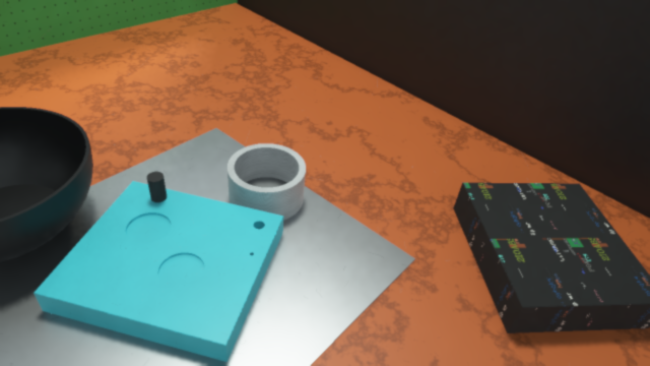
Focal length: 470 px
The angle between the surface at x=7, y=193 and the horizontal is 0 deg.
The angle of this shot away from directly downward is 50 deg.
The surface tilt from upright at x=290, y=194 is 0 deg.
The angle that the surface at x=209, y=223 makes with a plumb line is 90 deg.
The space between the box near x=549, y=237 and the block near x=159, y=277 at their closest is 21.7 centimetres.
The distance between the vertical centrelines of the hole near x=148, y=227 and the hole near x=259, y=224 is 11.4 centimetres.
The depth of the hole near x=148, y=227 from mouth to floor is 0.4 centimetres.
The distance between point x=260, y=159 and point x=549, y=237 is 34.7 centimetres.
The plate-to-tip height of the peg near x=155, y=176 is 3.0 centimetres.
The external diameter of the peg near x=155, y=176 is 1.8 centimetres.
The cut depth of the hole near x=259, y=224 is 1.1 centimetres.
